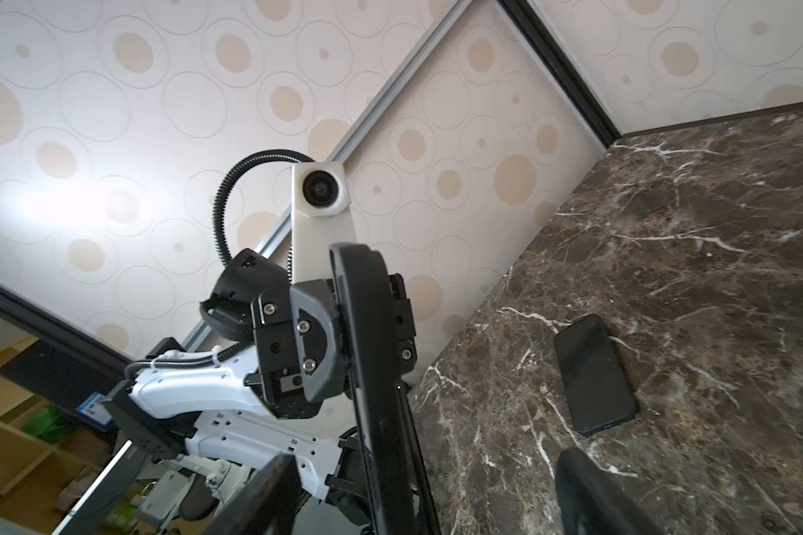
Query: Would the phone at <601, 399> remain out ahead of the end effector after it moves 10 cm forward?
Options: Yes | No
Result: Yes
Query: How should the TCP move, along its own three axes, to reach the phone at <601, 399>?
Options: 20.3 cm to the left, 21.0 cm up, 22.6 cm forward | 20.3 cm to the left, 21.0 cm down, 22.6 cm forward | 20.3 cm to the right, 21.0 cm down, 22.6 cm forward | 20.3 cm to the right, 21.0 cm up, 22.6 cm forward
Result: 20.3 cm to the right, 21.0 cm down, 22.6 cm forward
